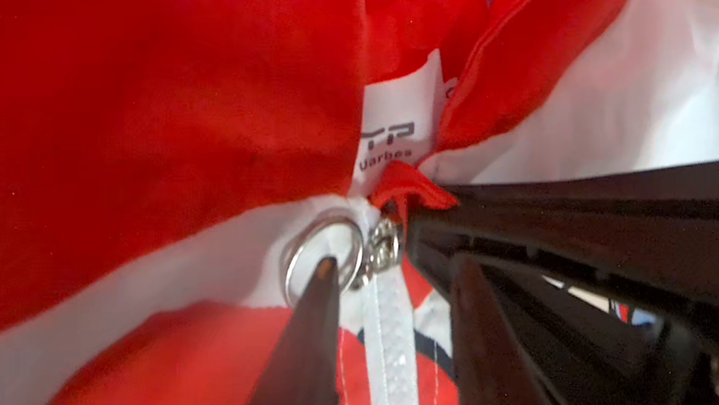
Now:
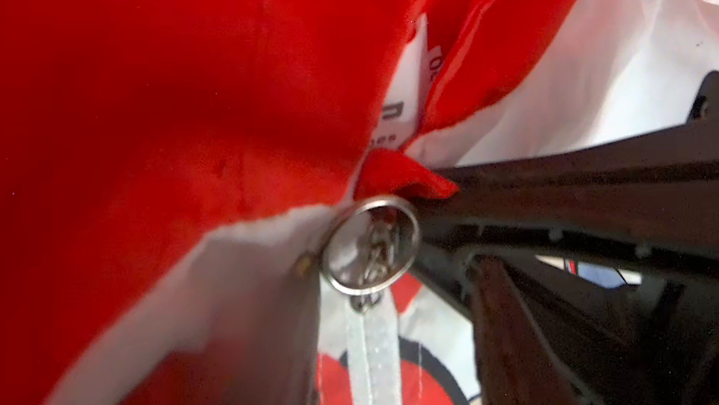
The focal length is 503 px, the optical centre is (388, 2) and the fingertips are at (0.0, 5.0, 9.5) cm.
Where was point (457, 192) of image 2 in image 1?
[455, 205]
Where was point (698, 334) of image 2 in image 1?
[673, 368]
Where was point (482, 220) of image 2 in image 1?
[472, 232]
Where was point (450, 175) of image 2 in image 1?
[453, 190]
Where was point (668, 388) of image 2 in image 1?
out of view
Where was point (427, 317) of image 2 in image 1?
[441, 318]
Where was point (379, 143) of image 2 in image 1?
[396, 157]
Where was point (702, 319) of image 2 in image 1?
[676, 354]
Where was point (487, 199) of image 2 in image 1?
[477, 214]
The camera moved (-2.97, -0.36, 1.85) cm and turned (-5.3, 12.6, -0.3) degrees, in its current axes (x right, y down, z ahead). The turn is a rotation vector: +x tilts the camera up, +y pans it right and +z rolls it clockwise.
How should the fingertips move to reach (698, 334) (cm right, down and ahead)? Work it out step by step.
In image 1: (673, 368)
Lens distortion: small
Corrected for the turn = (673, 368) rotated by (5.3, -12.6, 0.3) degrees = (528, 275)
Disparity in x = 528 - 698 = -170 px
Pixels from centre = 528 - 388 = 140 px
Depth = (focal length * move right - pixels from centre * move ahead) / disparity = (503 * (-2.97) - 140 * 1.85) / (-170) = (-1493.91 - 259) / (-170) = -1752.91 / (-170) = 10.3 cm
Right of the camera ≈ 6.3 cm
Down from the camera ≈ 6.4 cm
From the fingertips = (right, down, depth) - fingertips = (6.3, 6.4, 10.3) - (0.0, 5.0, 9.5) = (6.3, 1.4, 0.8) cm
Between the fingers? no
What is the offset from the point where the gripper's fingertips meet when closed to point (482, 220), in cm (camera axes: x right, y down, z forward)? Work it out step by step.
In image 1: (472, 232)
Lens distortion: small
Corrected for the turn = (472, 232) rotated by (5.3, -12.6, 0.3) degrees = (358, 176)
Disparity in x = 358 - 482 = -124 px
Pixels from centre = 358 - 388 = -30 px
Depth = (focal length * move right - pixels from centre * move ahead) / disparity = (503 * (-2.97) - (-30) * 1.85) / (-124) = (-1493.91 - (-55.5)) / (-124) = -1438.41 / (-124) = 11.6 cm
Right of the camera ≈ 2.1 cm
Down from the camera ≈ 4.7 cm
From the fingertips = (right, down, depth) - fingertips = (2.1, 4.7, 11.6) - (0.0, 5.0, 9.5) = (2.1, -0.3, 2.1) cm
Between the fingers? no
